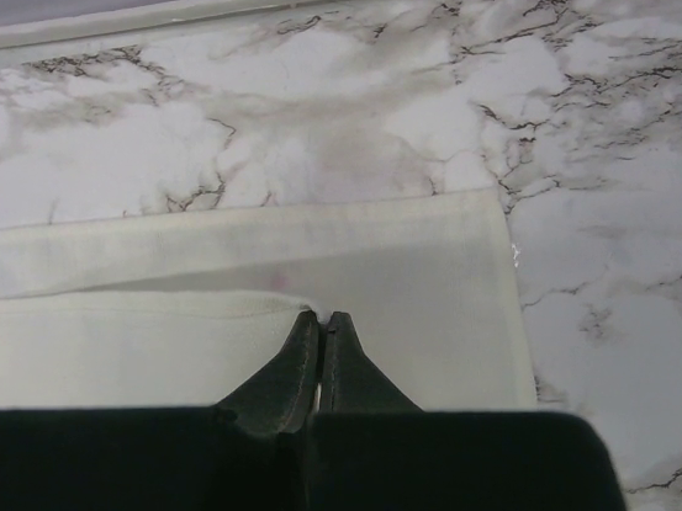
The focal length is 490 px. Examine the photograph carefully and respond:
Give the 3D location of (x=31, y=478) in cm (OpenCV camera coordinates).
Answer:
(-2.0, 1.4, 3.1)

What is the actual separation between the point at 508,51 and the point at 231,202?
0.488 feet

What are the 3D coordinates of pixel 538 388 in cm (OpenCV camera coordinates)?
(9.3, 6.3, 22.5)

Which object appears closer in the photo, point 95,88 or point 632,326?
point 632,326

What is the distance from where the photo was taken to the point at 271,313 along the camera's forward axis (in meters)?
0.238

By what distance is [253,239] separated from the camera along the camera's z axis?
0.239m

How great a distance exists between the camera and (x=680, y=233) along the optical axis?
215mm

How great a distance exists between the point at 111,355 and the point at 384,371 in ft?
0.458

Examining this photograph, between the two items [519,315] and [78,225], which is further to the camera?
[78,225]

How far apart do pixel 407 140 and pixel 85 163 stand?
16.3 centimetres

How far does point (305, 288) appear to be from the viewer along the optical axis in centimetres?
23.7

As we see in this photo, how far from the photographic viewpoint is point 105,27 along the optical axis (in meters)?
0.245

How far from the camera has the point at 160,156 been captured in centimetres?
24.3

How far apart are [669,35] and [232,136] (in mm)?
205

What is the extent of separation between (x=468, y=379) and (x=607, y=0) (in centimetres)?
18.5

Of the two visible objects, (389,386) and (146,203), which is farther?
(146,203)

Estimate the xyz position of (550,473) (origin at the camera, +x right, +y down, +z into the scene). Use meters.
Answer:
(0.013, 0.014, 0.030)

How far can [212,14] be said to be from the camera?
237 mm

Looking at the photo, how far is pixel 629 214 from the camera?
0.217 meters

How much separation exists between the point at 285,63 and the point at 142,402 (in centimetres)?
18.4

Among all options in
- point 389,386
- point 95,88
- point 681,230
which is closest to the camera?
point 389,386

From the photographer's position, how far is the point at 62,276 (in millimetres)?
251

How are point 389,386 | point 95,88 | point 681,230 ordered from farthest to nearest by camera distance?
point 95,88 → point 681,230 → point 389,386
